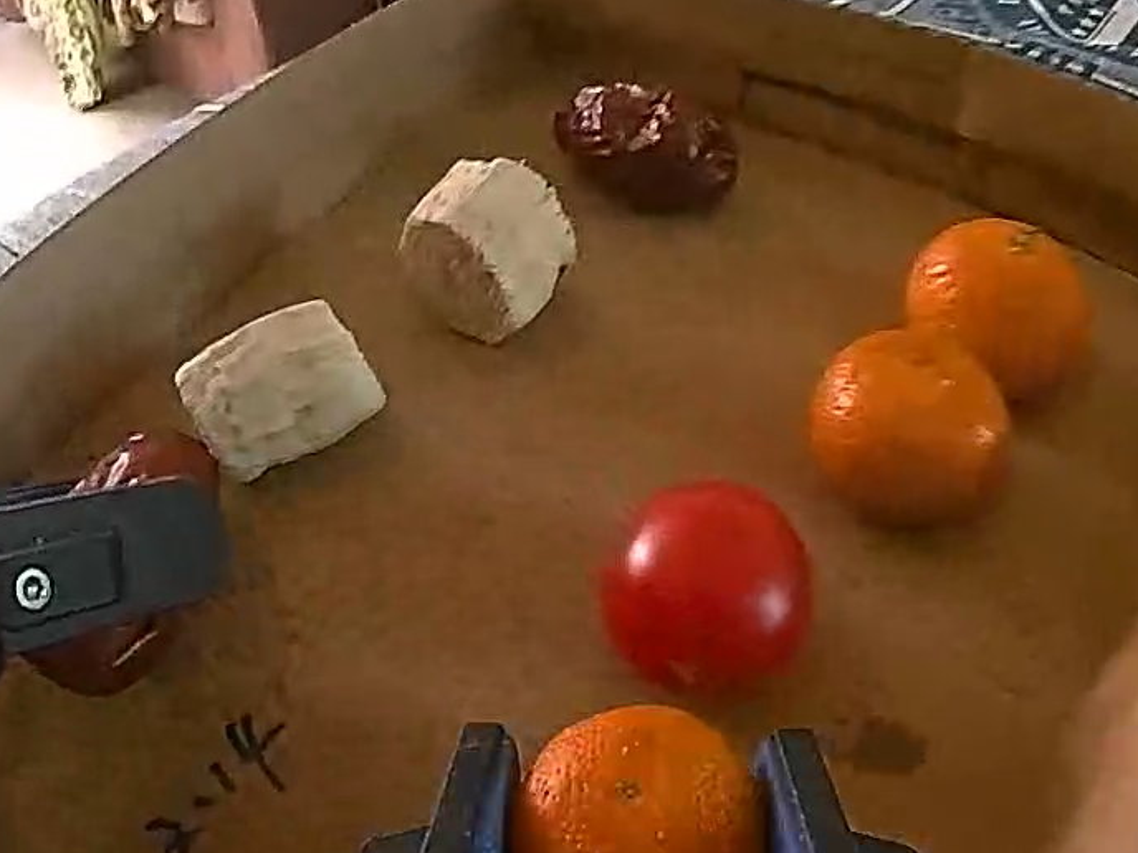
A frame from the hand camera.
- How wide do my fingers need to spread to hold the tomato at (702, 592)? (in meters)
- around 0.029 m
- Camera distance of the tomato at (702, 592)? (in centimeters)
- around 13.3 cm
